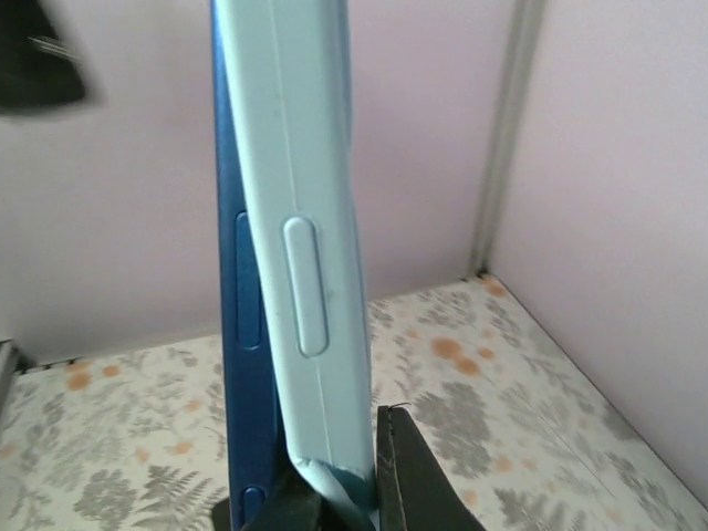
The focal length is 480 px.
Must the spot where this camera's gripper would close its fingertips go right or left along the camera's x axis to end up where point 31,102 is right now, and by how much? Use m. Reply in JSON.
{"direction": "left", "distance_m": 0.099}

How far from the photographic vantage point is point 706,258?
0.444 meters

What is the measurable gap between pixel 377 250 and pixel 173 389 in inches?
14.14

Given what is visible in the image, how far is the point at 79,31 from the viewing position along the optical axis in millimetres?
471

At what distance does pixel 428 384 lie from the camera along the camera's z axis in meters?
0.605

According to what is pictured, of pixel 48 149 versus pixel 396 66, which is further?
pixel 396 66

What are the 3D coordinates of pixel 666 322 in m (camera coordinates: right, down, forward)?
(0.330, 0.060, 0.498)

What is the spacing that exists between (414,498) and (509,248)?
73.2cm

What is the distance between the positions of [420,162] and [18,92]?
59.1cm

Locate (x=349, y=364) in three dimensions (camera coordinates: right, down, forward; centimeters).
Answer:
(-0.1, 1.2, 5.9)

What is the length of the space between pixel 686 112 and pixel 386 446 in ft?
1.646

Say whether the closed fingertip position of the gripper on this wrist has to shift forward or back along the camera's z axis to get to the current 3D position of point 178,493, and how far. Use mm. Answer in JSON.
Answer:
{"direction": "forward", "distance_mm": 390}

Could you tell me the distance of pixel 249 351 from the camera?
6.3cm

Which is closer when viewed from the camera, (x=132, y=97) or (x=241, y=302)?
(x=241, y=302)

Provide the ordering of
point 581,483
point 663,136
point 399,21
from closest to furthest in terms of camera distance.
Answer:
point 663,136 → point 581,483 → point 399,21

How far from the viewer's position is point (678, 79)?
441 millimetres

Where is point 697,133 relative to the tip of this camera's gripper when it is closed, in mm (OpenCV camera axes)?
(312, -155, 336)

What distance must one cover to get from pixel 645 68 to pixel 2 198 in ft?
2.325

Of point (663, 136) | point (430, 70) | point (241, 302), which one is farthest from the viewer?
point (430, 70)

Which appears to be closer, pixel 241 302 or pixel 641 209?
pixel 241 302

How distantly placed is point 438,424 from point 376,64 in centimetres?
43.9

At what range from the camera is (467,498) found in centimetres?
48.6

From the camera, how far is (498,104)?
2.191 ft

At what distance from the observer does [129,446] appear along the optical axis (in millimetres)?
530

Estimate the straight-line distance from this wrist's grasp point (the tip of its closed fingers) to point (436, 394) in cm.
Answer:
52.3

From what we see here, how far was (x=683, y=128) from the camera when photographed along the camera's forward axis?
0.445m

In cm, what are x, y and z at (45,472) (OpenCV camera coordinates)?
(-33.2, 22.4, 50.3)
